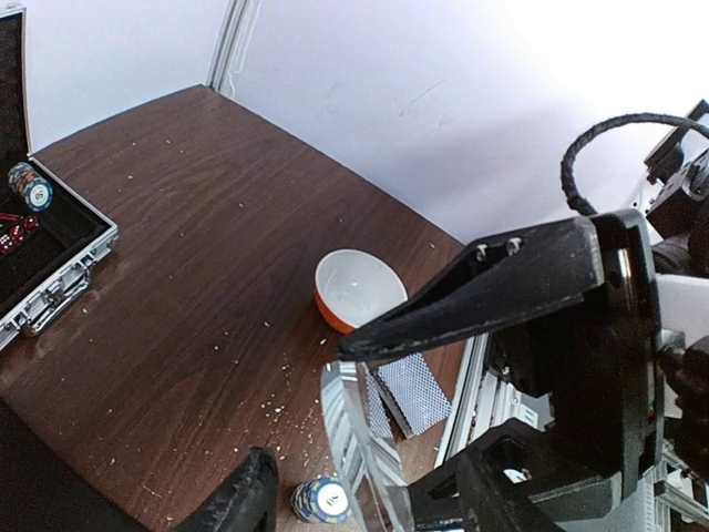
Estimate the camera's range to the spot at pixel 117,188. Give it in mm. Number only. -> 424
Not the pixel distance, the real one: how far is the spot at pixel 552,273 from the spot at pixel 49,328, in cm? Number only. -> 41.9
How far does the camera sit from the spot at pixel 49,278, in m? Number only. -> 0.273
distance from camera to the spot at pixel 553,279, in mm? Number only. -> 90
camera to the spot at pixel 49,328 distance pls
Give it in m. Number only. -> 0.281
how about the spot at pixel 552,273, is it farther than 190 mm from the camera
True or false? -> False
